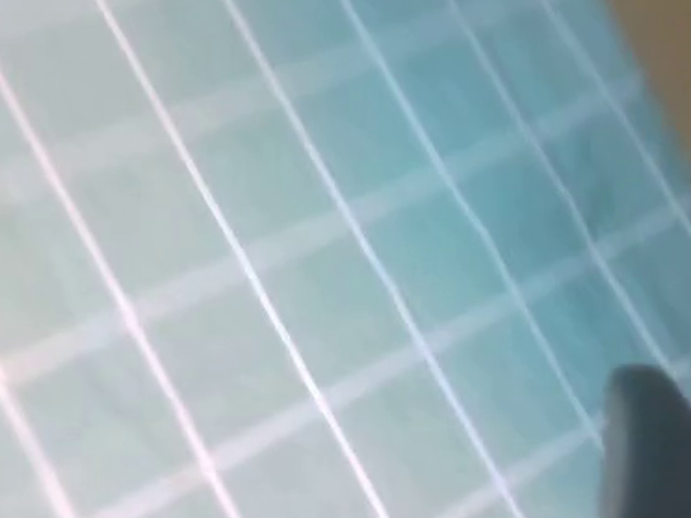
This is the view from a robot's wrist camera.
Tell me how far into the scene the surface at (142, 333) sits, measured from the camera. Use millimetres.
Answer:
333 mm.
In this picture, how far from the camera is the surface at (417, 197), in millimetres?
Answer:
383 mm.
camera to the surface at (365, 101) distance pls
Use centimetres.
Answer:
38.8 cm.
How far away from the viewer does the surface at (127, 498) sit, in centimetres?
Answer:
31.6 cm.
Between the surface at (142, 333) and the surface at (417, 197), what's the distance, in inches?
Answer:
4.2 in.
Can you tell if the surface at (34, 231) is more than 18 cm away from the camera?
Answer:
Yes.
